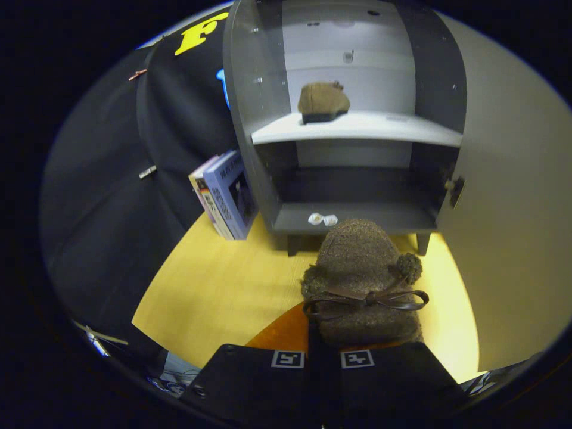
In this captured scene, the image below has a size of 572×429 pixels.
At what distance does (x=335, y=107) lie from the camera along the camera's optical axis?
0.258m

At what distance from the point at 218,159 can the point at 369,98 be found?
1.406 ft

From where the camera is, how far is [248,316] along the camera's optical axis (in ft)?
1.068

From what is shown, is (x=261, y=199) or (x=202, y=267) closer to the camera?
(x=261, y=199)

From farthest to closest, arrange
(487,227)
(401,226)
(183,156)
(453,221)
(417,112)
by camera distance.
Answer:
1. (183,156)
2. (417,112)
3. (401,226)
4. (453,221)
5. (487,227)

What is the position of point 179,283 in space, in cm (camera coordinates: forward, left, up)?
(41.8, 28.2, -19.1)

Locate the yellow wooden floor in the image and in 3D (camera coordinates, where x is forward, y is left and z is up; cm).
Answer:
[218, 292], at (38.4, 15.6, -19.1)

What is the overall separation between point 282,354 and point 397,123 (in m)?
0.376

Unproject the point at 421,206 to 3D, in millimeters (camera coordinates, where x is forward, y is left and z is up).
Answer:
(324, -269, 22)

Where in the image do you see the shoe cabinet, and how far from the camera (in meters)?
(248,89), 0.239 meters

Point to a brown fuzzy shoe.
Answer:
(363, 280)

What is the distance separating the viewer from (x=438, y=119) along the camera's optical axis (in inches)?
10.42

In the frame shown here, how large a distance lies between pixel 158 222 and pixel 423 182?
1.102m

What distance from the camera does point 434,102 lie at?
0.847 feet

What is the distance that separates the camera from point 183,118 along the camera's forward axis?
648 mm

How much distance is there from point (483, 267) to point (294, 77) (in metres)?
0.610

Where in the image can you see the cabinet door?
[522,196]

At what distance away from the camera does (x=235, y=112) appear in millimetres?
230

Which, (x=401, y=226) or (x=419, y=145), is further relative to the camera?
(x=419, y=145)

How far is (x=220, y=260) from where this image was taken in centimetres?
47.0

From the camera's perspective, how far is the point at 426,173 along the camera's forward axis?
0.347 metres
